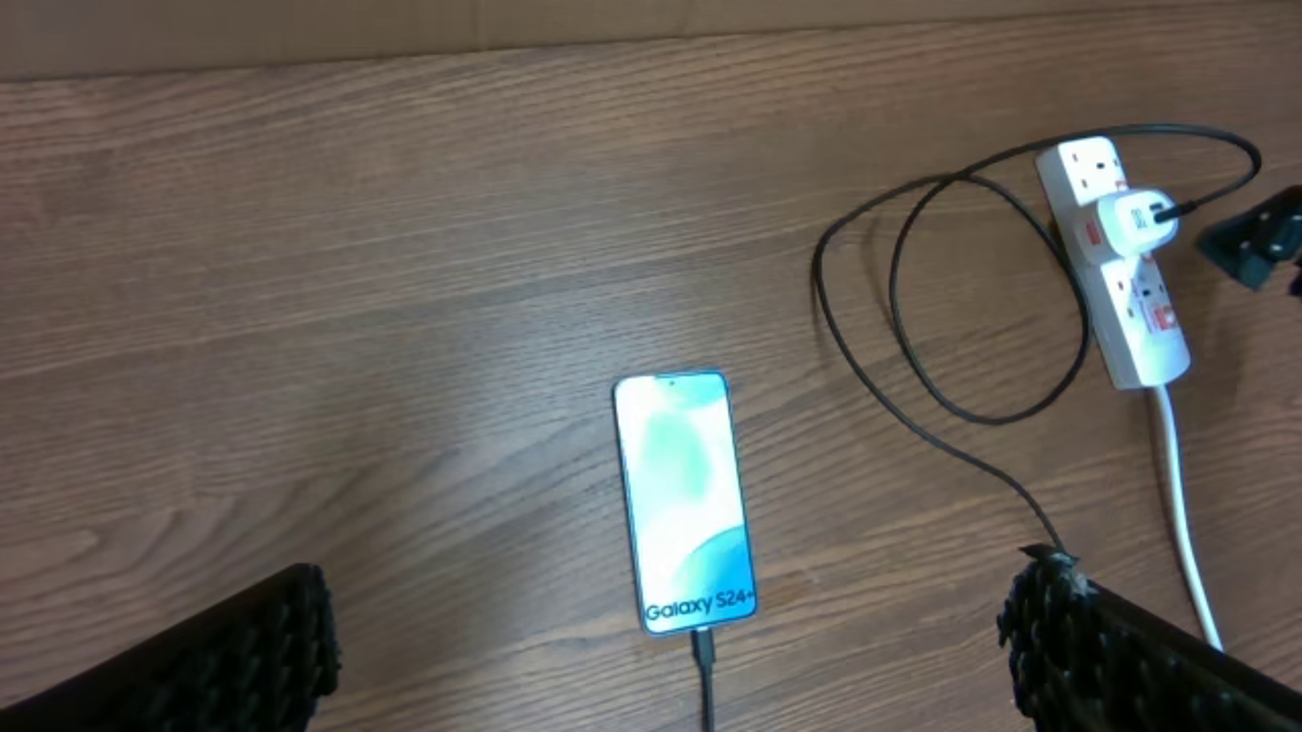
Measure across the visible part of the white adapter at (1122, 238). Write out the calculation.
Physical size ~ 20.2 cm
Opposite edges: (1088, 139), (1172, 379)
Size in pixels = sqrt((1172 - 1088)**2 + (379 - 139)**2) = 254 px
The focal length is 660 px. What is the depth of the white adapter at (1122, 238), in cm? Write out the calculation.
Distance from the camera = focal length * physical size / size in pixels = 660 * 20.2 / 254 = 52.5 cm
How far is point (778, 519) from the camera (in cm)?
44.0
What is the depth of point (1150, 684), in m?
0.07
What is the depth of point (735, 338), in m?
0.45
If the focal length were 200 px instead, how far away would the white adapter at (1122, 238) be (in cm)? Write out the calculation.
Distance from the camera = focal length * physical size / size in pixels = 200 * 20.2 / 254 = 15.9 cm
